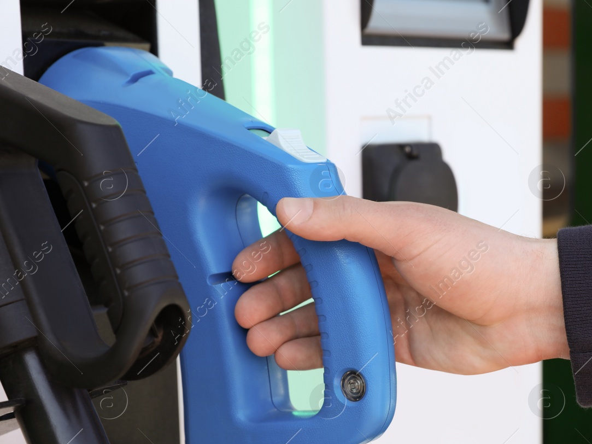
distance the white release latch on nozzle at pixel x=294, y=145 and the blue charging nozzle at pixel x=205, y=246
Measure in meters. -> approximately 0.067m
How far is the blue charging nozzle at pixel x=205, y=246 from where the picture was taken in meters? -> approximately 0.623m
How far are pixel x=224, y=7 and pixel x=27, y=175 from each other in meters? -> approximately 0.220m
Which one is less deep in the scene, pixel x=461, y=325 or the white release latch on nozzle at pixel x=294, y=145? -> the white release latch on nozzle at pixel x=294, y=145
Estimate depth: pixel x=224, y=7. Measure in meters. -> approximately 0.711m
